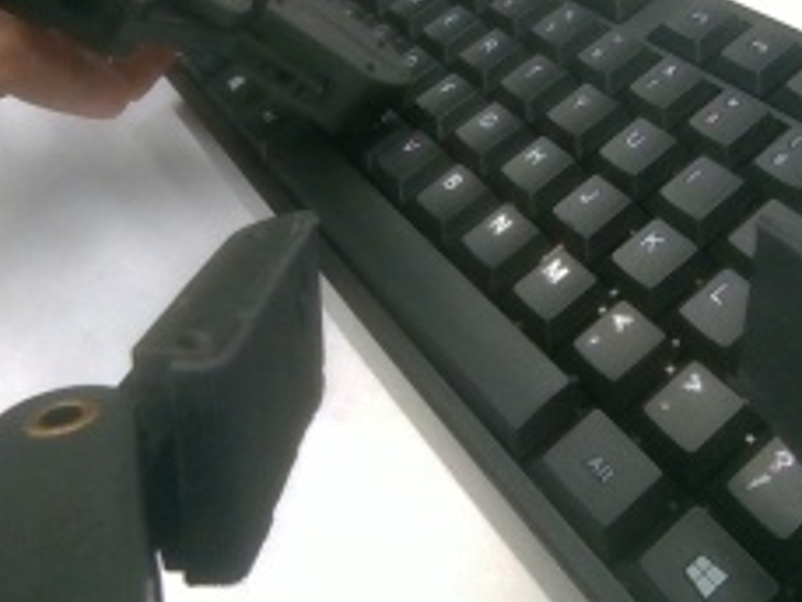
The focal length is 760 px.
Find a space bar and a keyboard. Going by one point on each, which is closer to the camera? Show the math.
Space bar: pixel (506, 379), depth ≈ 15.0 cm
Keyboard: pixel (621, 117), depth ≈ 18.5 cm
Compare the depths: 15.0 < 18.5
Closer: space bar
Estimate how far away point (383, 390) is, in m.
0.177
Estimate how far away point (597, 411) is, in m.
0.140
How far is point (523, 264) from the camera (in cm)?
16.8
